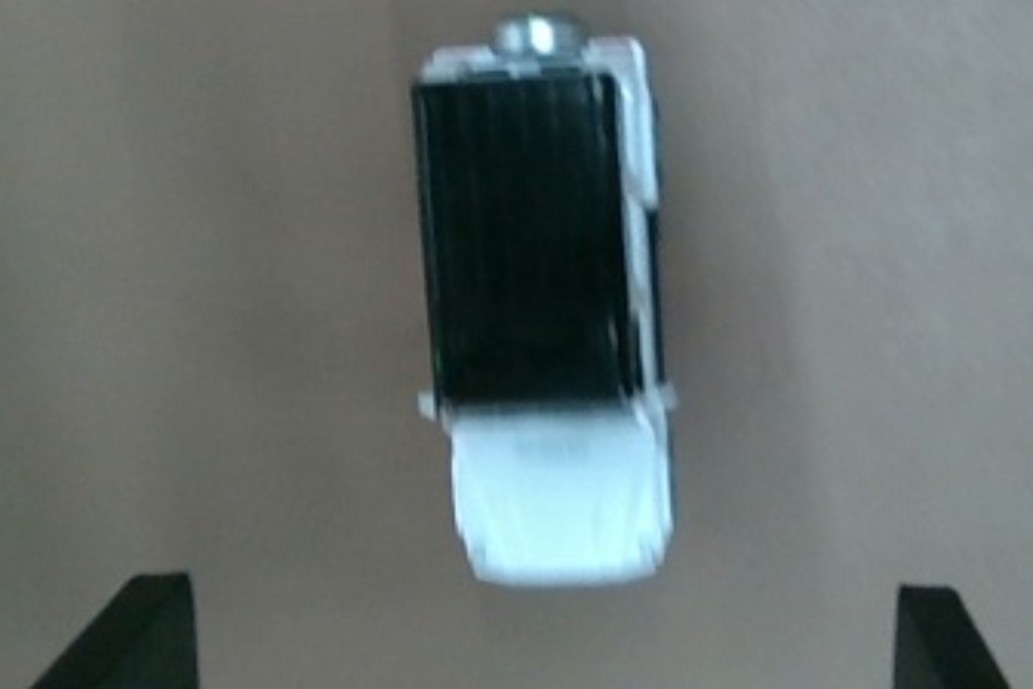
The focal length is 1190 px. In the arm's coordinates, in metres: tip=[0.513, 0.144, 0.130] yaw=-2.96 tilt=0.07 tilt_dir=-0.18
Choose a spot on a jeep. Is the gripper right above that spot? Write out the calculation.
Jeep: at (539, 312)
Where the gripper would land: (605, 433)
Error right in the picture ≈ -0.011 m
Error up in the picture ≈ 0.026 m
Picture right, in the arm's axes = (cos(yaw), sin(yaw)) = (cos(-2.96), sin(-2.96)) = (-0.984, -0.181)
Picture up, in the arm's axes = (-sin(yaw), cos(yaw)) = (0.181, -0.984)
Move = error right × picture right + error up × picture up = -0.011 × (-0.984, -0.181) + 0.026 × (0.181, -0.984) = (0.016, -0.024) m
Target = tip + move = (0.513, 0.144) + (0.016, -0.024) = (0.529, 0.120) m
Length of the move = √(0.016² + (-0.024)²) = 0.029 m
Lined up (within 0.02 m)? 0.029 ≥ 0.02, so no
